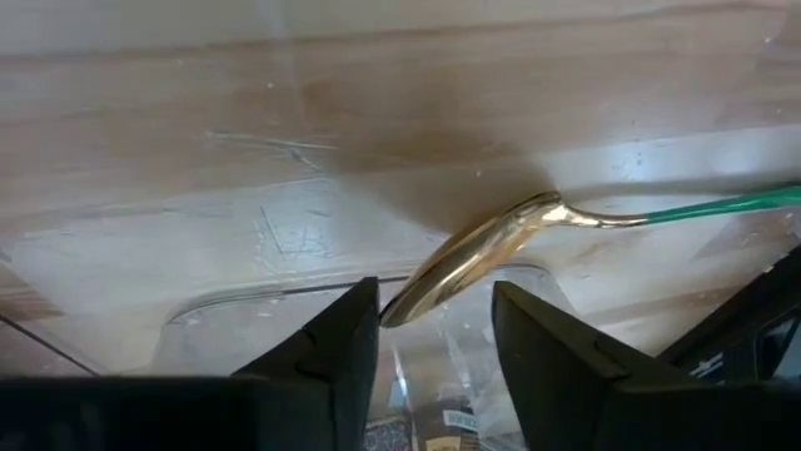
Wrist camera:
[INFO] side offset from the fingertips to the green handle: Right: 13.0 centimetres.
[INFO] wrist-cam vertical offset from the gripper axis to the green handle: Up: 1.3 centimetres.
